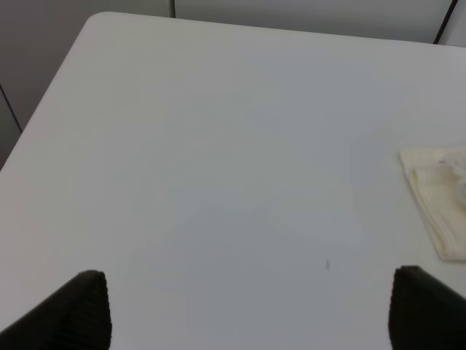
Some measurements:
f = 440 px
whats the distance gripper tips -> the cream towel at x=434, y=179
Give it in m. The cream towel lies roughly 0.388 m from the fingertips.
